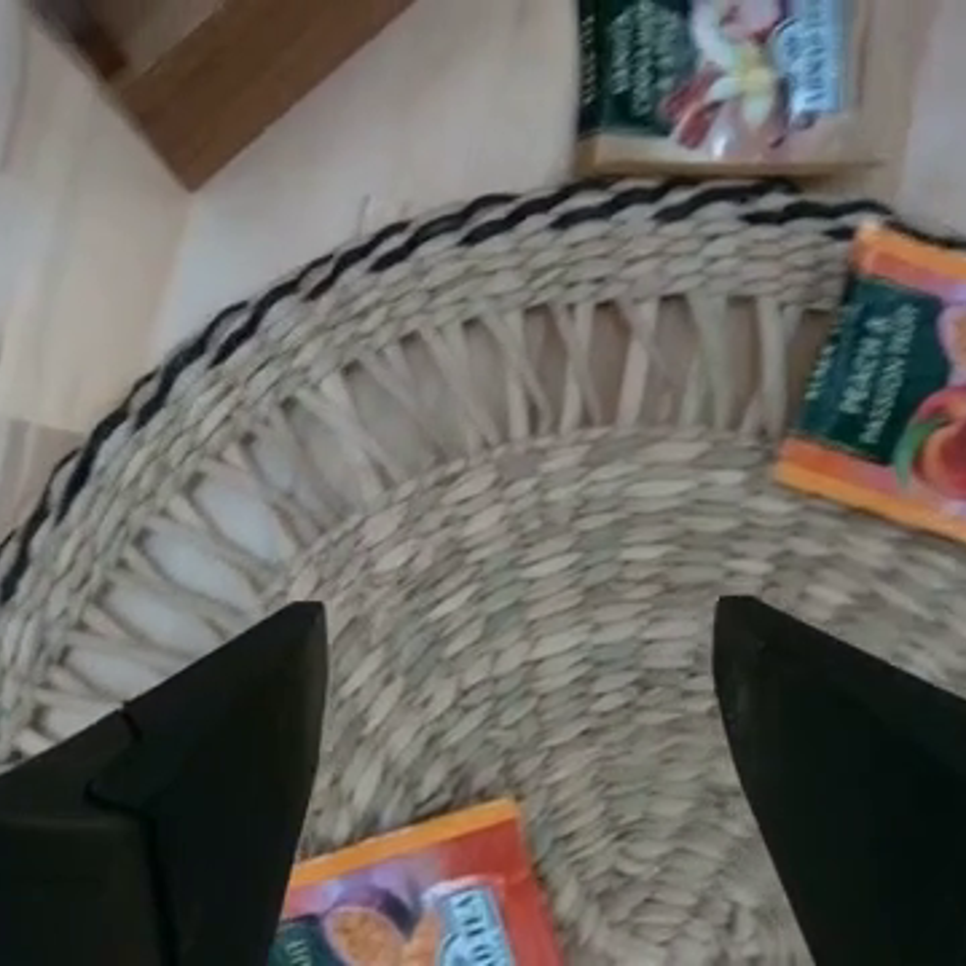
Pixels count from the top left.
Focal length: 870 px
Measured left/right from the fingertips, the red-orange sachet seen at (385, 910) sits 1.0 in to the left.
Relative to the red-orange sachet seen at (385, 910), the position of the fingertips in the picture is higher.
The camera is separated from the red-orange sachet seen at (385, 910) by 7.8 in.
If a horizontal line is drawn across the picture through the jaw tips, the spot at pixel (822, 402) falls above it.
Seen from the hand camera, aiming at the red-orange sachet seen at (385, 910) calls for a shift down.
